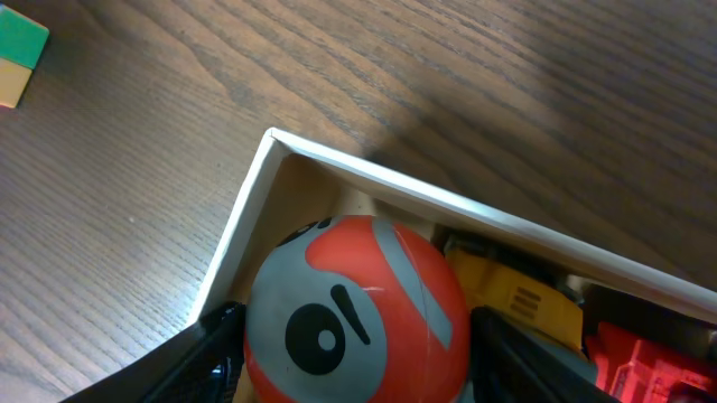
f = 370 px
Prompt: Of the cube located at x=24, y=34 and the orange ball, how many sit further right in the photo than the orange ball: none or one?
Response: None.

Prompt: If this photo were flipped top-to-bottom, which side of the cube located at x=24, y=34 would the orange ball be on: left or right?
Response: Right.

